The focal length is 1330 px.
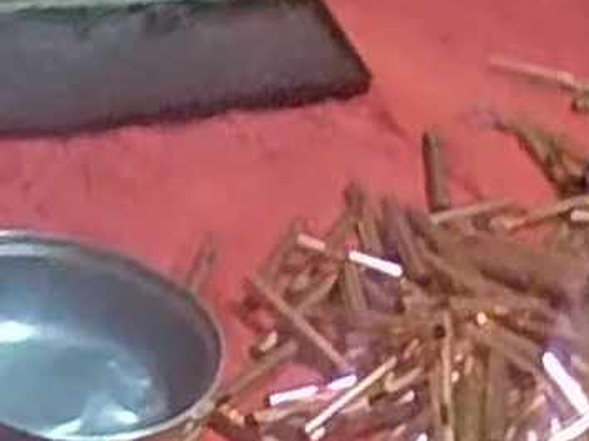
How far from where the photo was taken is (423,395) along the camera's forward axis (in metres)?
0.60

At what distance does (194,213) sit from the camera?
0.75 metres

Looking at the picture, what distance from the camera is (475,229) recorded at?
2.460 ft

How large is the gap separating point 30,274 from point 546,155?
13.94 inches

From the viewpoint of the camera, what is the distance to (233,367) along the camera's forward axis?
2.064 ft

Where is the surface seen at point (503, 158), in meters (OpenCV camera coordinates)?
(0.121, -0.036, 0.832)

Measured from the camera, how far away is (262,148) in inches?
31.93

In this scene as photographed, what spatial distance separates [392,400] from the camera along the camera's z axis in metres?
0.60

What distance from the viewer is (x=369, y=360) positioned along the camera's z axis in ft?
2.00

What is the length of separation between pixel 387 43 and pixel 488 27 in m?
0.20

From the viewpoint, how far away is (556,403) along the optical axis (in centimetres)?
61.1

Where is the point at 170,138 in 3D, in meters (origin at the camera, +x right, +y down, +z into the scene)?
(-0.074, -0.049, 0.795)

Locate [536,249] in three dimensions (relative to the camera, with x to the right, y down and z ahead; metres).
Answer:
(0.130, 0.017, 0.765)

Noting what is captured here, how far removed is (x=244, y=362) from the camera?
0.63 m

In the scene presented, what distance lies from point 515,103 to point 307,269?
0.25 m
